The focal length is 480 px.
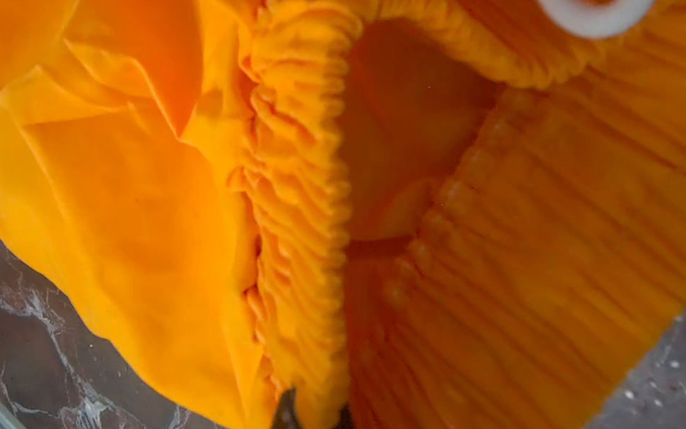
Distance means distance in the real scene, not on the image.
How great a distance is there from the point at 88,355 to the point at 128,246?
0.406ft

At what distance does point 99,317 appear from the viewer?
19.2 cm

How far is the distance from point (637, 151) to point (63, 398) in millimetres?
321

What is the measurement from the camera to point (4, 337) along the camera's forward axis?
317mm

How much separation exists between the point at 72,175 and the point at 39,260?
0.105 m

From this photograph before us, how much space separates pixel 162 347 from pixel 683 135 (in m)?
0.174

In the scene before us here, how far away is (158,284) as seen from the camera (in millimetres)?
182

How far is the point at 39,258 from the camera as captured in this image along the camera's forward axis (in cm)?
24.1

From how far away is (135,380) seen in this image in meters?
0.248

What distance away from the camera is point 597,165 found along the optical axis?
0.312ft

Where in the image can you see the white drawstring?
(598, 22)

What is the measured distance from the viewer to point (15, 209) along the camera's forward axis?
230mm

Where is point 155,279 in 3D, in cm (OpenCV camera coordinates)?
(-7.1, 2.2, 18.1)

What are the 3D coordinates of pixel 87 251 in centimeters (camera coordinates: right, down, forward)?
(-9.4, 1.2, 17.3)

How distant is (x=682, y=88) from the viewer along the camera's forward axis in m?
0.088

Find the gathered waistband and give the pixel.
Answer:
[306,187]
